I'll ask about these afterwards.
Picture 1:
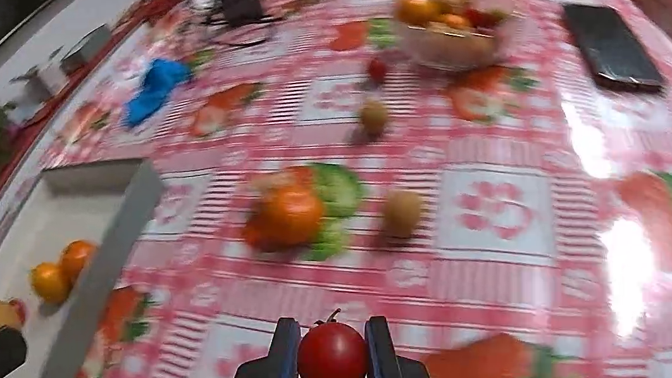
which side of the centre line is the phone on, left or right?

Right.

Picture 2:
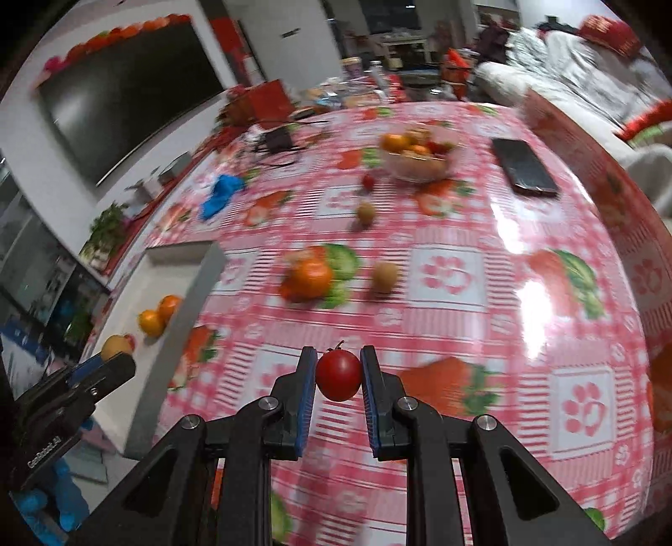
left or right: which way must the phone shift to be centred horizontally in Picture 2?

Left.

